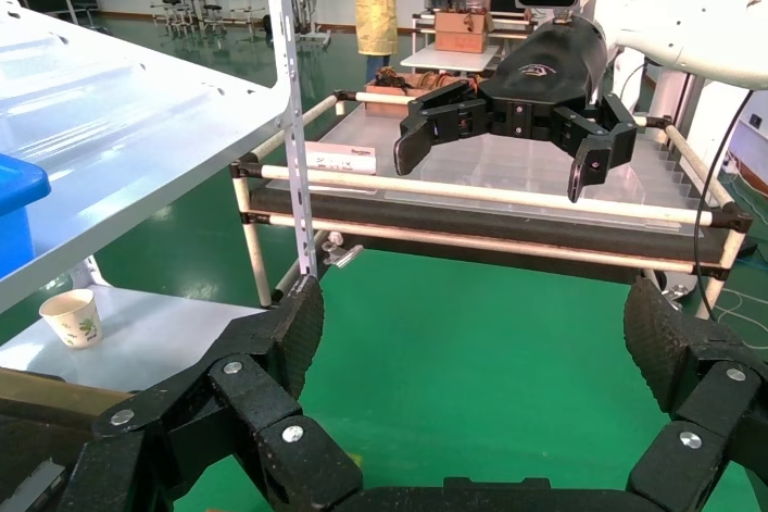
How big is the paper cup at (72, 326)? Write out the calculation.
Physical size ≈ 9.8 cm
Endpoints: (64, 293), (77, 348)
Size in pixels = sqrt((77 - 64)^2 + (348 - 293)^2) = 57 px
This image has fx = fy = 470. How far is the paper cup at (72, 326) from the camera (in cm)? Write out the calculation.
Depth = focal length * physical size / size in pixels = 470 * 9.8 / 57 = 80.8 cm
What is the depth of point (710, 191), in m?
1.024
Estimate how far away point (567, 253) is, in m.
0.994
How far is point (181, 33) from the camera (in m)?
4.938
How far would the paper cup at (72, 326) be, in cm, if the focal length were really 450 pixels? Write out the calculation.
Depth = focal length * physical size / size in pixels = 450 * 9.8 / 57 = 77.4 cm
